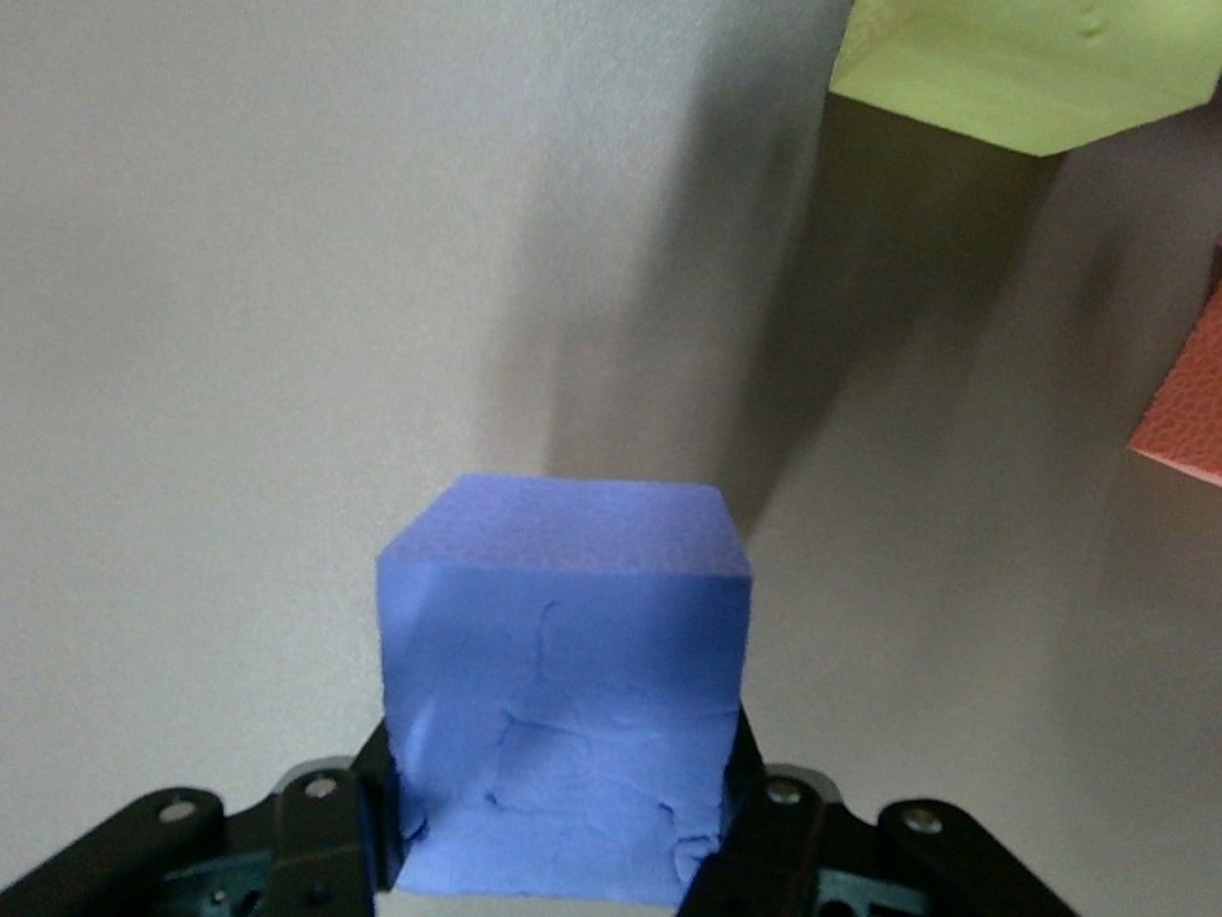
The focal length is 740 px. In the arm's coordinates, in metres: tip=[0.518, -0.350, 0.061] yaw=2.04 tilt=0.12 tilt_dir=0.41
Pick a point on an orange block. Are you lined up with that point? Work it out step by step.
Orange block: at (1177, 434)
Spot straight below the gripper: (570, 746)
Error right in the picture ≈ 0.167 m
Error up in the picture ≈ 0.059 m
Picture right, in the arm's axes = (cos(yaw), sin(yaw)) = (cos(2.04), sin(2.04)) = (-0.452, 0.892)
Picture up, in the arm's axes = (-sin(yaw), cos(yaw)) = (-0.892, -0.452)
Move = error right × picture right + error up × picture up = 0.167 × (-0.452, 0.892) + 0.059 × (-0.892, -0.452) = (-0.128, 0.122) m
Goal = tip + move = (0.518, -0.350) + (-0.128, 0.122) = (0.390, -0.228) m
Distance to move = √((-0.128)² + 0.122²) = 0.177 m
Lined up (within 0.02 m)? 0.177 ≥ 0.02, so no
